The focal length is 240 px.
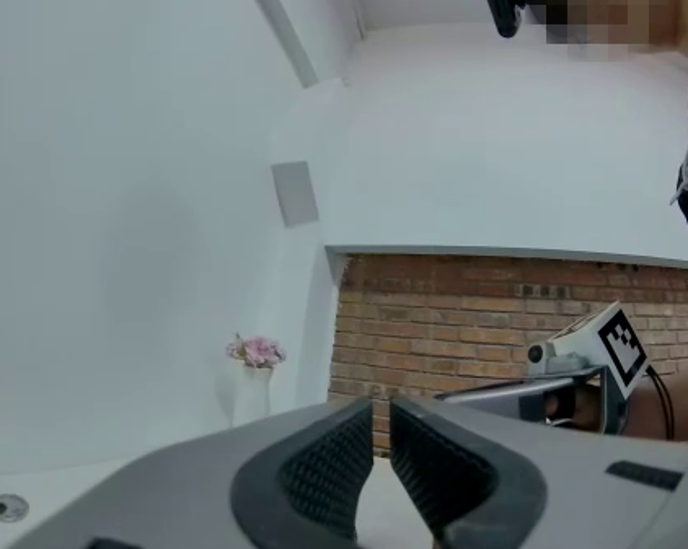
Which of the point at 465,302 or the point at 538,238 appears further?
the point at 465,302

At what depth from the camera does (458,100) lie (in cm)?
90.7

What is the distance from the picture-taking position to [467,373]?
74.9cm

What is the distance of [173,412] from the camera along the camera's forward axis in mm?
501

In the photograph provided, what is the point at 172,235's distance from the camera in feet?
1.730

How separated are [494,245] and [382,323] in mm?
492

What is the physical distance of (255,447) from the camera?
0.219 ft

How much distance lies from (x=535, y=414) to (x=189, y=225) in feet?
2.338

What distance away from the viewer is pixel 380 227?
2.810 ft

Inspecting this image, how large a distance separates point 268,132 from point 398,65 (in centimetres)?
90.3

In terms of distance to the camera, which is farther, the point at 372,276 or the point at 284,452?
the point at 372,276

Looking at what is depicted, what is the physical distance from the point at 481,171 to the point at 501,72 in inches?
28.10

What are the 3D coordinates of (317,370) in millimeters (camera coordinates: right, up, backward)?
(-103, -347, -859)

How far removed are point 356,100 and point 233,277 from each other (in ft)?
3.411

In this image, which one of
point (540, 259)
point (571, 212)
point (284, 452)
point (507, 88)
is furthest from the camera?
point (507, 88)

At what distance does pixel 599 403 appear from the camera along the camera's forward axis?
0.114 metres

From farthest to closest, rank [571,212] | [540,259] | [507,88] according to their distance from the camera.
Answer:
[507,88]
[540,259]
[571,212]

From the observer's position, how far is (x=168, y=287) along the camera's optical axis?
524 millimetres

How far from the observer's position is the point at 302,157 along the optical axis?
79.4 centimetres

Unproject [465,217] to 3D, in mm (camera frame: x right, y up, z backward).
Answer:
(407, 199, -759)

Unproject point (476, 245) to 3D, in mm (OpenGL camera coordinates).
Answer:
(428, 99, -723)

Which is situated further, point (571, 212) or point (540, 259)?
point (540, 259)

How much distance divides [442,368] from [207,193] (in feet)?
2.996
